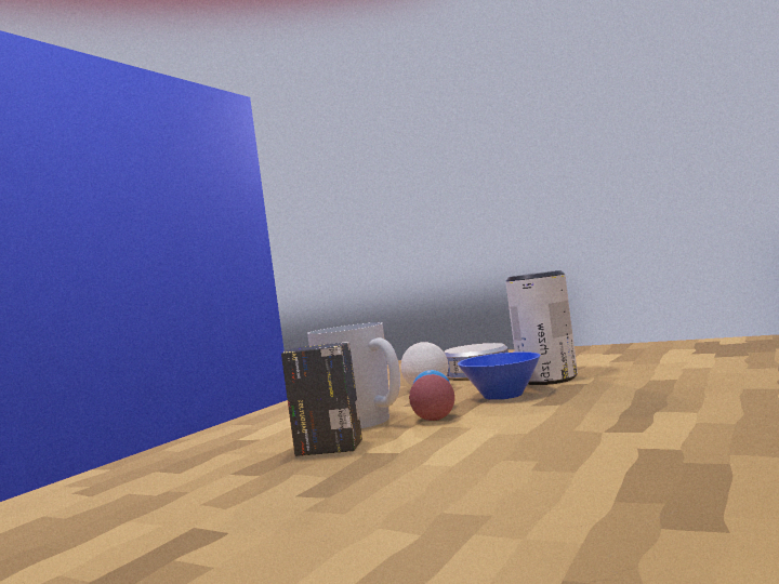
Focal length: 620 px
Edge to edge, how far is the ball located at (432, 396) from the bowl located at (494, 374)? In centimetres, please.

4cm

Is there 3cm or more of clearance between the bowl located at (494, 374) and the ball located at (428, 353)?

Yep

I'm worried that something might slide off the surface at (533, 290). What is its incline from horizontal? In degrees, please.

90°

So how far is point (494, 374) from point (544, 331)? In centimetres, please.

9cm

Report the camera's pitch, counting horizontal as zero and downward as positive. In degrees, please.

1°

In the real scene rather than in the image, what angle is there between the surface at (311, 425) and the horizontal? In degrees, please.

90°

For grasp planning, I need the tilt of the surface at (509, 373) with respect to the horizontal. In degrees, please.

60°

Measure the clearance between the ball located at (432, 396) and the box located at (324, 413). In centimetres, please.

6cm

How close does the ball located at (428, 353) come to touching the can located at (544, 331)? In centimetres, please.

8cm

